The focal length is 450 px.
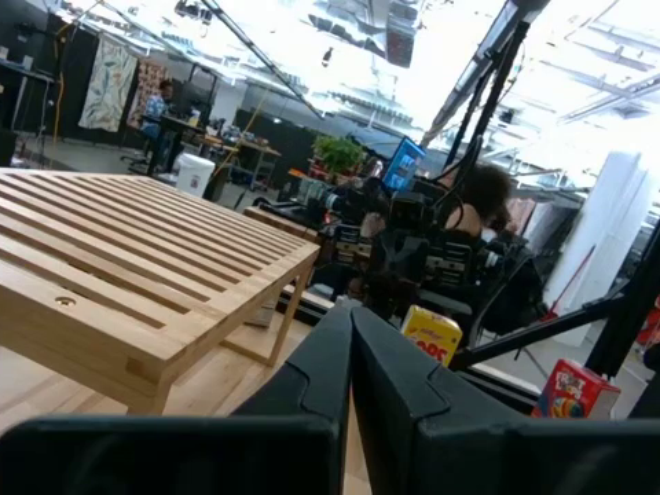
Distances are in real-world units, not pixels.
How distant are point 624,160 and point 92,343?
5551 mm

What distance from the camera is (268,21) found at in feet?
17.371

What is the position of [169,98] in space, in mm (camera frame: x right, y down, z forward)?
(-1911, -1778, 5237)

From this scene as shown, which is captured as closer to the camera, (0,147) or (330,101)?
(0,147)

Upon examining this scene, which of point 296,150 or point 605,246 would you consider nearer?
point 605,246

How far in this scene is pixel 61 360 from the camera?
181 mm

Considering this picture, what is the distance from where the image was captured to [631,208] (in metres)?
4.538

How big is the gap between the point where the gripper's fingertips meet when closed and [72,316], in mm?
131

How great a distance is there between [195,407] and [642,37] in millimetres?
5073

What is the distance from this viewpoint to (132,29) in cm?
533.6

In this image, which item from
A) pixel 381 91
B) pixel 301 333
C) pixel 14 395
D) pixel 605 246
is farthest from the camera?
pixel 381 91

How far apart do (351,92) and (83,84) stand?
3.074 meters

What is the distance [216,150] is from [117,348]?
18.406 feet

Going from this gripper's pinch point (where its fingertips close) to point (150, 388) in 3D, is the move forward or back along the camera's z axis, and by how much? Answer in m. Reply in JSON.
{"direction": "forward", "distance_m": 0.065}

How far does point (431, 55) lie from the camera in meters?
5.129

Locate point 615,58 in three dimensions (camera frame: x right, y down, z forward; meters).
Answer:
(2.721, -1.805, 4.324)

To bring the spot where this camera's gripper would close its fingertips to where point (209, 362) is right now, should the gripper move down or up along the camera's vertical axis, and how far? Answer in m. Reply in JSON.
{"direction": "down", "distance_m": 0.117}

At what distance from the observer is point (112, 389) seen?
0.585 ft

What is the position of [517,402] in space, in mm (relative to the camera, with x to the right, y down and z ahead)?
(312, 258, 748)

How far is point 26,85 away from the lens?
357.3cm

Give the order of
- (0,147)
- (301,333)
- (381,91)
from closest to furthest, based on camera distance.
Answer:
(301,333) < (0,147) < (381,91)

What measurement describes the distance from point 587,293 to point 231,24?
4.969 meters

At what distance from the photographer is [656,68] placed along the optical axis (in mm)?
4220

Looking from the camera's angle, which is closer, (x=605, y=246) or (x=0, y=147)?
(x=0, y=147)

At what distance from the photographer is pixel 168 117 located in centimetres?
523.8

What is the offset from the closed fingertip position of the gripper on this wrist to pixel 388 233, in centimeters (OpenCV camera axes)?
(7.3, -3.9, 50.0)

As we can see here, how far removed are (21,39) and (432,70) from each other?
13.275 feet
